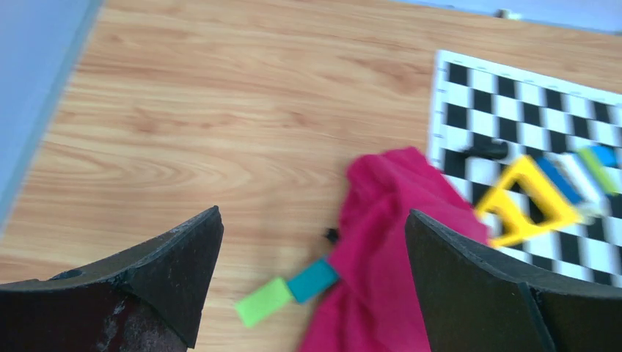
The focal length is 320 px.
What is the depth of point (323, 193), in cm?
36.9
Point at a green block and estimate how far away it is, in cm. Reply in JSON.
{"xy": [271, 297], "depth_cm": 30.1}
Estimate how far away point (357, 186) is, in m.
0.340
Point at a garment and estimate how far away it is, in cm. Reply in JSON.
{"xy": [368, 319], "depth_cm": 28.8}
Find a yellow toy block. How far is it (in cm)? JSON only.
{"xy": [524, 172], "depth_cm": 37.6}
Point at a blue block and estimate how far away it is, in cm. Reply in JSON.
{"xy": [318, 276], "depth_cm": 31.0}
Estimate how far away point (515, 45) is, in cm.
49.8
